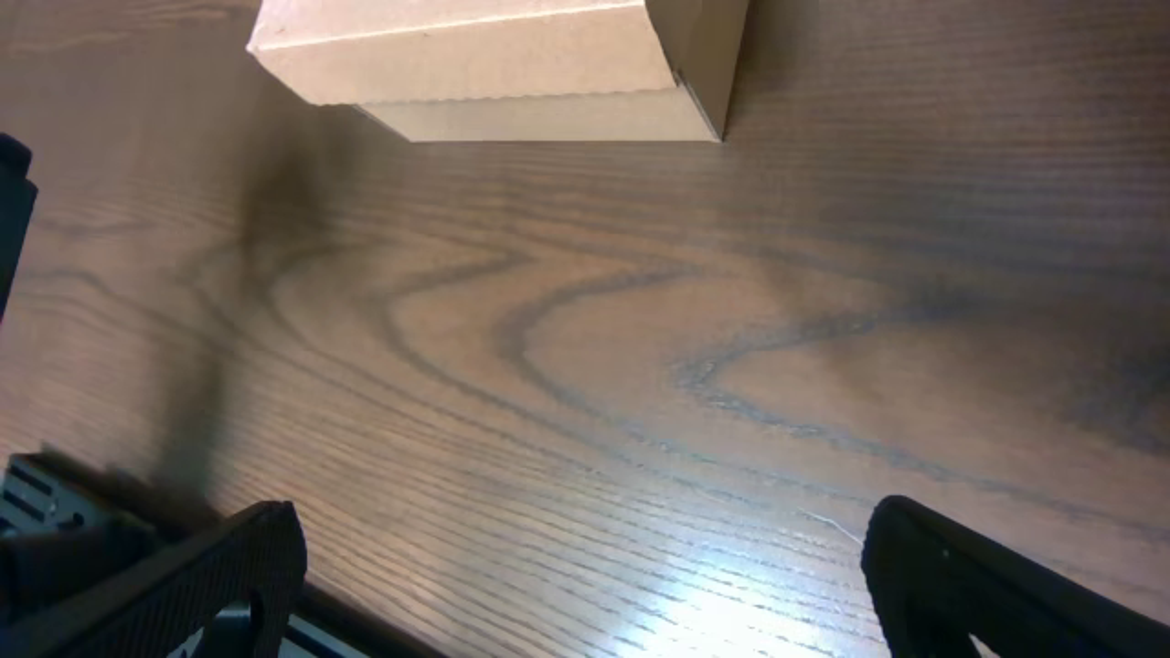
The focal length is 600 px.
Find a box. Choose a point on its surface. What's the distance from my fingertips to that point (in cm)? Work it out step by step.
Where the fingertips would meet: at (578, 544), depth ≈ 9.5 cm
Box: at (461, 70), depth ≈ 23.4 cm
Ahead = object depth - fingertip depth = 23.4 - 9.5 = 13.9 cm
Right of the fingertips ≈ -4.6 cm
Down from the fingertips ≈ -13.6 cm
Distance = √(ahead² + right² + down²) = √(13.9² + (-4.6)² + (-13.6)²) = 20.0 cm
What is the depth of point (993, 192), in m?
0.217
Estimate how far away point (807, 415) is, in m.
0.233
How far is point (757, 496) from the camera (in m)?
0.236
